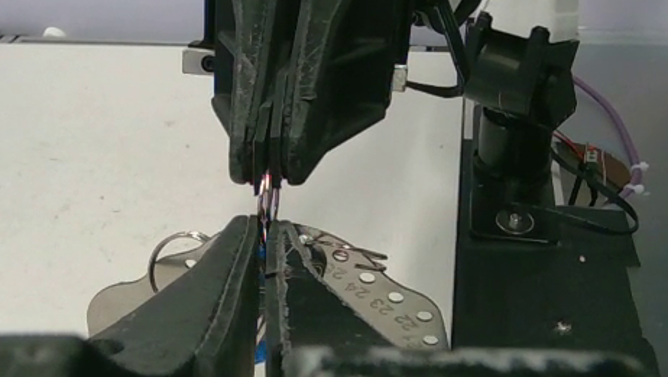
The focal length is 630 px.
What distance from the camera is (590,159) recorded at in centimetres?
60.5

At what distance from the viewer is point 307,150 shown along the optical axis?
0.486 feet

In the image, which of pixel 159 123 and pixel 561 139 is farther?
pixel 159 123

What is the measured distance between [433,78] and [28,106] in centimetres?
49.6

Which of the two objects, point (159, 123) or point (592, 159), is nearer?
point (592, 159)

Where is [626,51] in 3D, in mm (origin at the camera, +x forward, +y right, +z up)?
(760, 346, 164)

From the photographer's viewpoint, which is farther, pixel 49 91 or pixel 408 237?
pixel 49 91

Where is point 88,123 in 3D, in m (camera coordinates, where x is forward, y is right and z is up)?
(0.706, -0.286, 0.076)

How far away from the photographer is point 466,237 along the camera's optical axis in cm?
53.1

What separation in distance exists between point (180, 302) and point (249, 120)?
0.210ft

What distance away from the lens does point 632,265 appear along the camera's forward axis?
0.500 metres

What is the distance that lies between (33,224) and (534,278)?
446 mm

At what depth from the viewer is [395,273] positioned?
1.661 ft

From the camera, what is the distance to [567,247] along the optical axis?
0.517 metres

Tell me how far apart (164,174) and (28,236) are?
0.141 m

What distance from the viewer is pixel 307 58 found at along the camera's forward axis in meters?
0.152

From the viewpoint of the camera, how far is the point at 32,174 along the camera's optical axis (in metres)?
0.637
